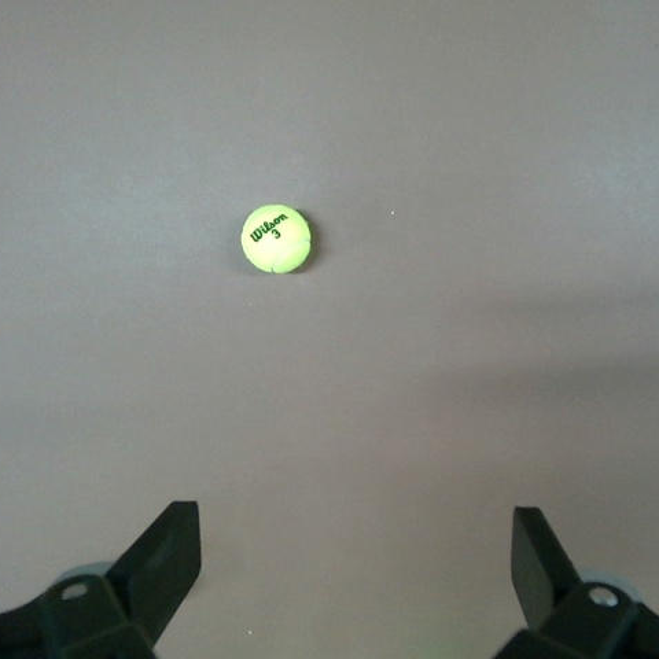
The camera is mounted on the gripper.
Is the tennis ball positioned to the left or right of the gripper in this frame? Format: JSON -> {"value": "left"}
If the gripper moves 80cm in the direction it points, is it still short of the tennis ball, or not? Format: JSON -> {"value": false}
